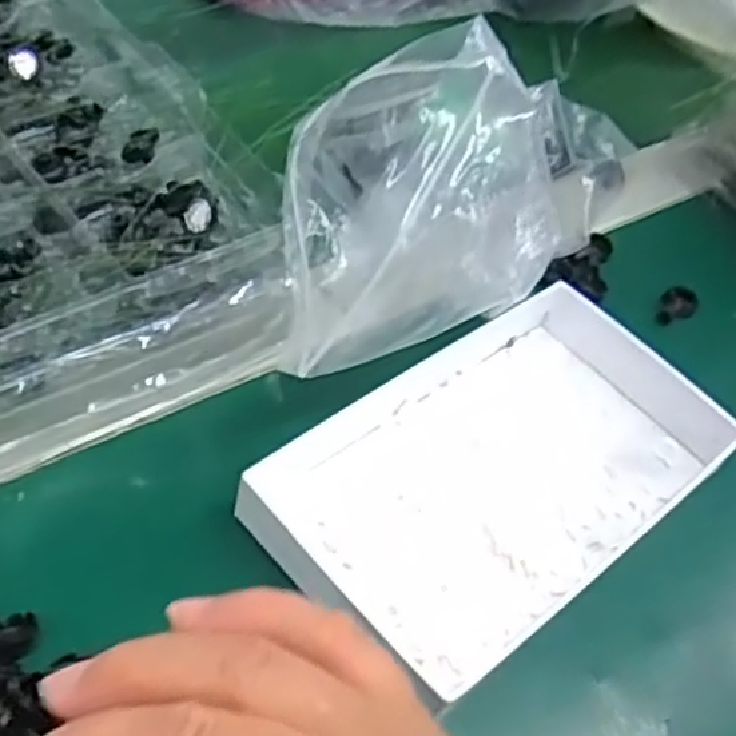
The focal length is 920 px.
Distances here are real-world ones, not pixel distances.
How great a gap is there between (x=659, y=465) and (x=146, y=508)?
206 millimetres

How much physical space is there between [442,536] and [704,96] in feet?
0.966

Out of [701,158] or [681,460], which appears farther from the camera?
[701,158]

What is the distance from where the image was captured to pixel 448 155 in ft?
1.041

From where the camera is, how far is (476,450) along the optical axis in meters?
0.366

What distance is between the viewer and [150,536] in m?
0.312

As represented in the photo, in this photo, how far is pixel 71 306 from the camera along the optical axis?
32.1 centimetres

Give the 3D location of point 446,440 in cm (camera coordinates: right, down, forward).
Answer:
(3.1, 2.9, 36.3)

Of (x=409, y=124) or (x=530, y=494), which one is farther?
(x=530, y=494)

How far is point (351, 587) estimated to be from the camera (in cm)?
30.6

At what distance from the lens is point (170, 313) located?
0.328 metres

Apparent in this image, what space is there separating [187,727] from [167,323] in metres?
0.190

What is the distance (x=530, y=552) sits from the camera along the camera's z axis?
1.106 feet

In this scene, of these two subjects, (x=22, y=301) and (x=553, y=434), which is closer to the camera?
(x=22, y=301)

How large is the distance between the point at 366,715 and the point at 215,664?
0.100 ft

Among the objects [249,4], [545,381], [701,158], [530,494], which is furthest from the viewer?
[249,4]

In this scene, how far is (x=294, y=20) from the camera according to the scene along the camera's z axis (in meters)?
0.557

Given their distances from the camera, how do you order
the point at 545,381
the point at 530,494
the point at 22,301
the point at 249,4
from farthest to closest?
1. the point at 249,4
2. the point at 545,381
3. the point at 530,494
4. the point at 22,301

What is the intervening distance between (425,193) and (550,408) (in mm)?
121

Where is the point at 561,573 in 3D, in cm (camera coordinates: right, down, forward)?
(6.9, 7.4, 33.1)

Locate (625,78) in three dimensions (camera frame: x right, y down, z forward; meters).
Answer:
(0.175, -0.197, 0.650)

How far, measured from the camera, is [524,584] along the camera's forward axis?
0.326 metres

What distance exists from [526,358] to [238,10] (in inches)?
11.88
